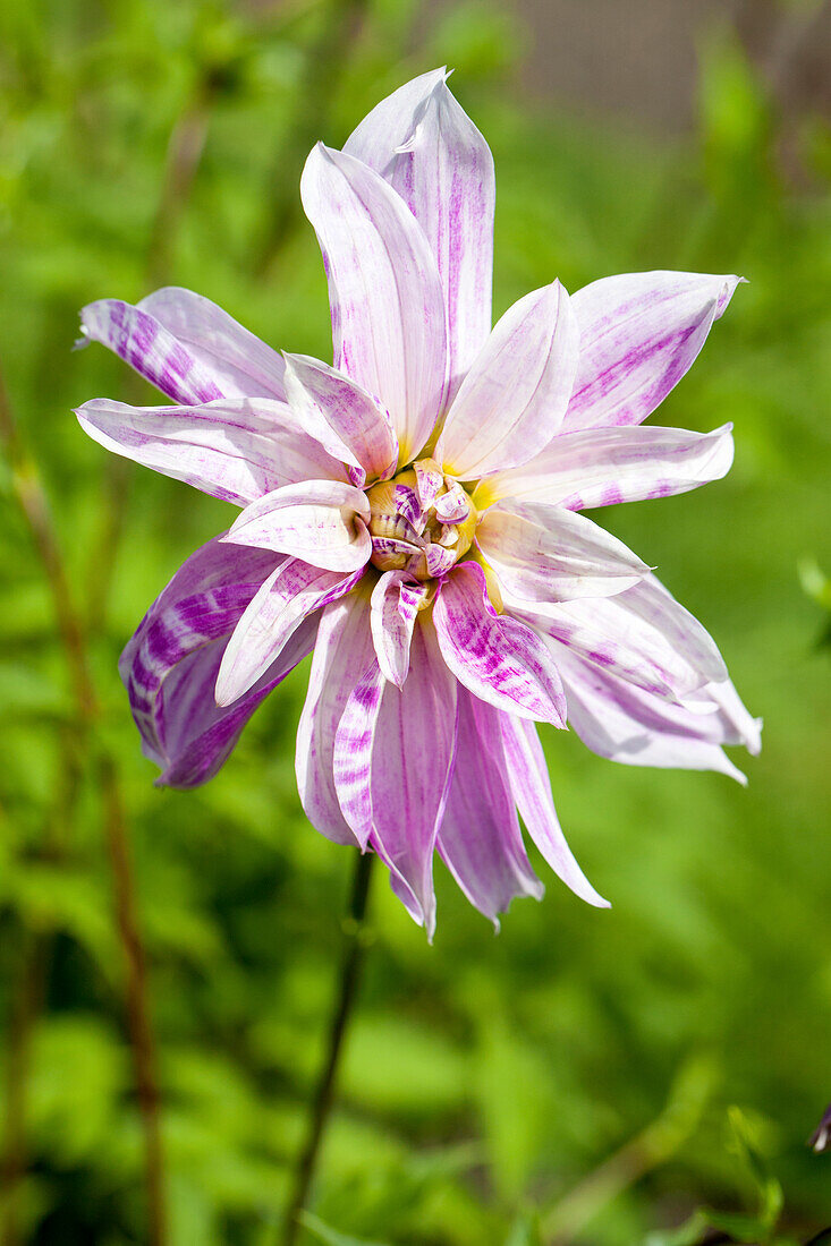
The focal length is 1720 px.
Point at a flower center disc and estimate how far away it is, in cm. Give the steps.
Position in the image: (420, 521)
Opposite edges: (413, 575), (430, 459)
Span in pixels = √((430 - 413)² + (575 - 459)²) = 117 px
True span ≈ 2.1 cm
Distance = focal length × true span / span in pixels = 1720 × 2.1 / 117 = 30.9 cm
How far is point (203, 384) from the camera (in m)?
0.293
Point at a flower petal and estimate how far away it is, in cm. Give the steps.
Position in the image: (441, 197)
Opposite edges: (408, 83), (478, 351)
Span in pixels = √((478 - 408)² + (351 - 83)²) = 277 px
True span ≈ 4.9 cm
Distance = focal length × true span / span in pixels = 1720 × 4.9 / 277 = 30.4 cm
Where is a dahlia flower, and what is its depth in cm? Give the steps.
Position in the image: (425, 519)
Opposite edges: (370, 113), (482, 911)
Span in pixels = √((482 - 370)² + (911 - 113)²) = 806 px
True span ≈ 13.9 cm
Distance = focal length × true span / span in pixels = 1720 × 13.9 / 806 = 29.7 cm
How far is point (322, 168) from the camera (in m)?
0.290
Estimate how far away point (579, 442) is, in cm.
29.8
